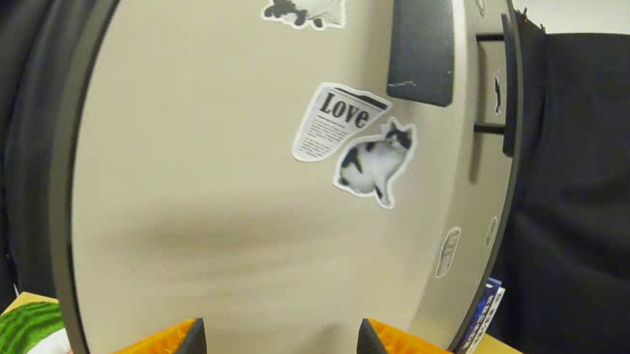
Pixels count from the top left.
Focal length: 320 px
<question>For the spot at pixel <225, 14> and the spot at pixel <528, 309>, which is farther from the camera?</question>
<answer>the spot at pixel <528, 309></answer>
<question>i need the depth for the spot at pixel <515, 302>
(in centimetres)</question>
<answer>94.1cm</answer>
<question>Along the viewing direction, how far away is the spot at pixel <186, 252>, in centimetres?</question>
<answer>12.4cm</answer>
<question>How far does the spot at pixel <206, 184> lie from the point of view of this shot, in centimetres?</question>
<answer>12.6cm</answer>
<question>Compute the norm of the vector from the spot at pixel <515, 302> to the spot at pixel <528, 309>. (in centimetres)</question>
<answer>7.6cm</answer>
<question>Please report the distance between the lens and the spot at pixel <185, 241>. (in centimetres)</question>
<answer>12.3cm</answer>
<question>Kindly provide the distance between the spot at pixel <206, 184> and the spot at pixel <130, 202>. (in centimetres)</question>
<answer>3.4cm</answer>
